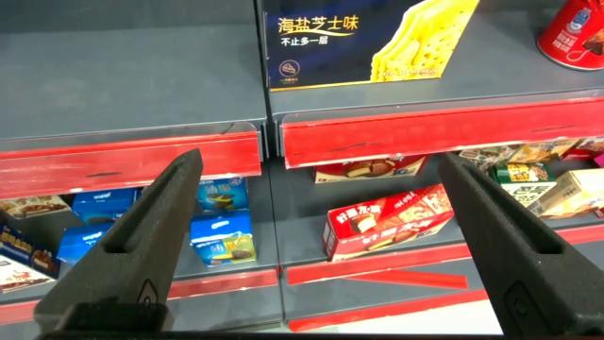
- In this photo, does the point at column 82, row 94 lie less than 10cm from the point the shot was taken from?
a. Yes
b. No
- b
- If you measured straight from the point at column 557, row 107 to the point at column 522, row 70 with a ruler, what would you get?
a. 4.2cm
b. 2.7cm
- a
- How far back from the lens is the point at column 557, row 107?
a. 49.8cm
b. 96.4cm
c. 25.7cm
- c
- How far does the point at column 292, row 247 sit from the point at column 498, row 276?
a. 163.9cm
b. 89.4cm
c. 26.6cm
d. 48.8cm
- d
